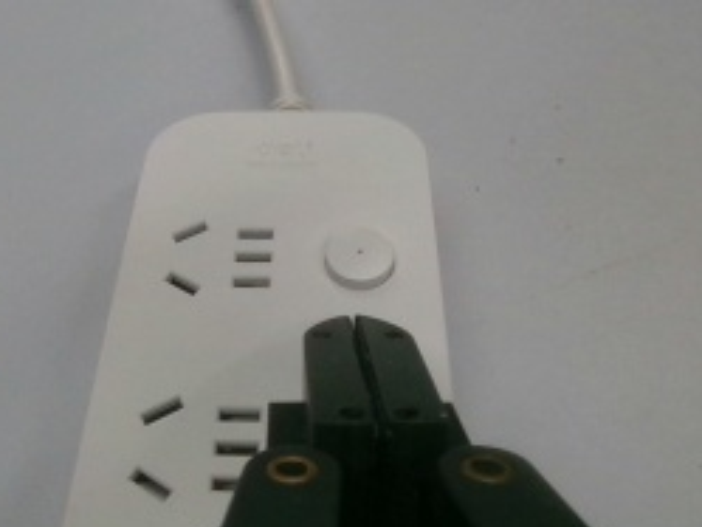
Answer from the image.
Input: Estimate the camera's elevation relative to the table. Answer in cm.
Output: 13.4cm
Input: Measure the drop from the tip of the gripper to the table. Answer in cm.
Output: 3.2cm
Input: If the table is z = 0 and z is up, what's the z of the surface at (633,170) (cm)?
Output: 0.0cm
